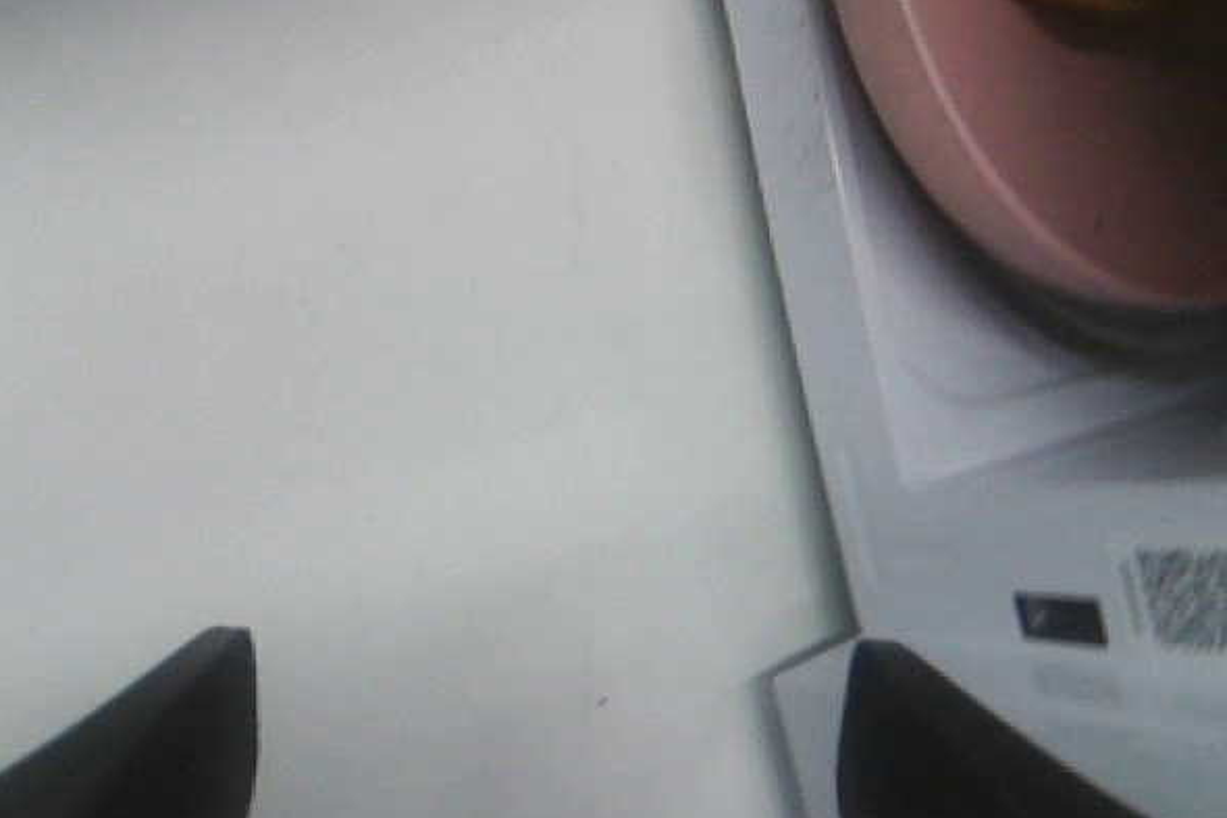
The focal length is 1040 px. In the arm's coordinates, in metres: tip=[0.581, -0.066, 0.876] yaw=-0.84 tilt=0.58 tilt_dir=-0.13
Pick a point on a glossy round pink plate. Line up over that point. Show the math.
Glossy round pink plate: at (1067, 134)
Where the gripper would land: (296, 576)
Offset right in the picture ≈ 0.196 m
Offset up in the picture ≈ 0.114 m
Picture right, in the arm's axes = (cos(yaw), sin(yaw)) = (cos(-0.84), sin(-0.84)) = (0.667, -0.745)
Picture up, in the arm's axes = (-sin(yaw), cos(yaw)) = (0.745, 0.667)
Move = offset right × picture right + offset up × picture up = 0.196 × (0.667, -0.745) + 0.114 × (0.745, 0.667) = (0.216, -0.070) m
Target = tip + move = (0.581, -0.066) + (0.216, -0.070) = (0.797, -0.136) m
Length of the move = √(0.216² + (-0.070)²) = 0.227 m
Already lined up (within 0.02 m)? 0.227 ≥ 0.02, so no
